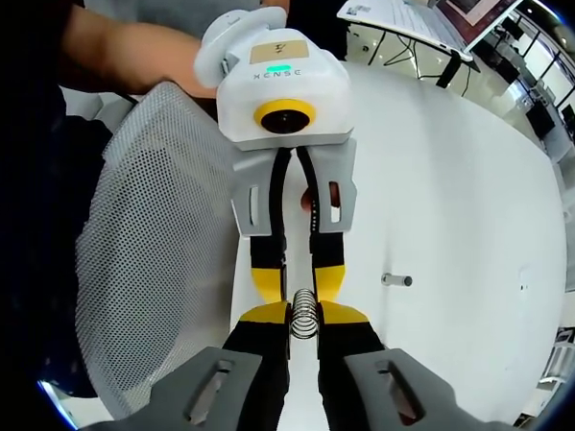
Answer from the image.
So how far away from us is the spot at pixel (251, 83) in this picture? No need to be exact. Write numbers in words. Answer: Sixty-six millimetres.
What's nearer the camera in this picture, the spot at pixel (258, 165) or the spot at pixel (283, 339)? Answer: The spot at pixel (283, 339).
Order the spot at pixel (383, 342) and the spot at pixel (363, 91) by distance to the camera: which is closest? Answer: The spot at pixel (383, 342).
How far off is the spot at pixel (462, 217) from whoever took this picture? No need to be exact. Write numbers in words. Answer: Two hundred forty-two millimetres.
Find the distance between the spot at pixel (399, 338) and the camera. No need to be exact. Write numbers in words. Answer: Two hundred four millimetres.
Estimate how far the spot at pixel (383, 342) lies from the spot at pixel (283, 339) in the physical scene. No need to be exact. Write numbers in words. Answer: Two hundred seventeen millimetres.
